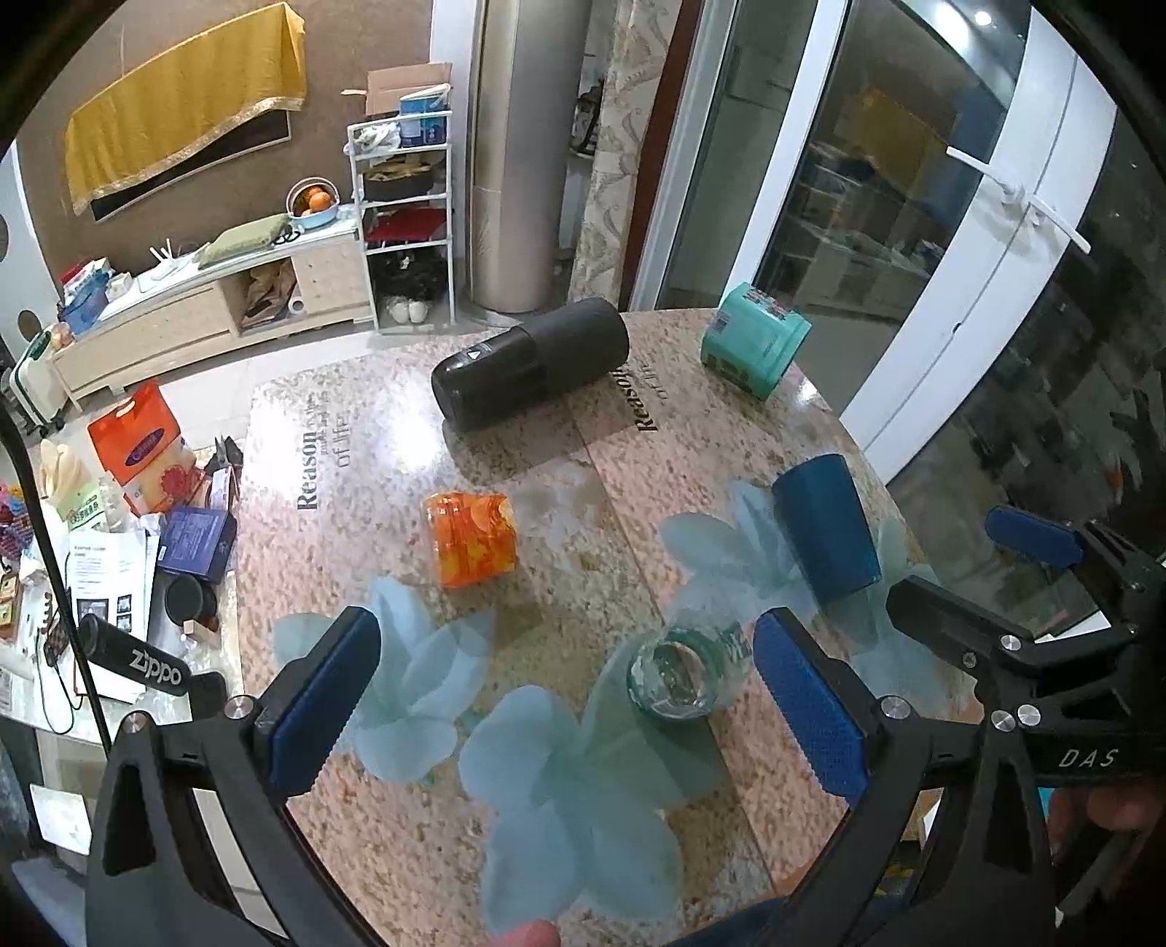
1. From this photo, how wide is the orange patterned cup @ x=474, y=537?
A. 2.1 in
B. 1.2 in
A. 2.1 in
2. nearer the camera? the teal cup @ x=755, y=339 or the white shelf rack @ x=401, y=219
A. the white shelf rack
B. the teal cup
B. the teal cup
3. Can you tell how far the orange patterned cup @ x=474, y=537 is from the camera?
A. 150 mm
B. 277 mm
B. 277 mm
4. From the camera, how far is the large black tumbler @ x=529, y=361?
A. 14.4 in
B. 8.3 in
A. 14.4 in
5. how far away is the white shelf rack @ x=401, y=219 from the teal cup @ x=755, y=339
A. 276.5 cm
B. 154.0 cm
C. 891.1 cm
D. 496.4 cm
B. 154.0 cm
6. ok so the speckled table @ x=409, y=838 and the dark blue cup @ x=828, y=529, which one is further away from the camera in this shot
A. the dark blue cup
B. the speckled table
A. the dark blue cup
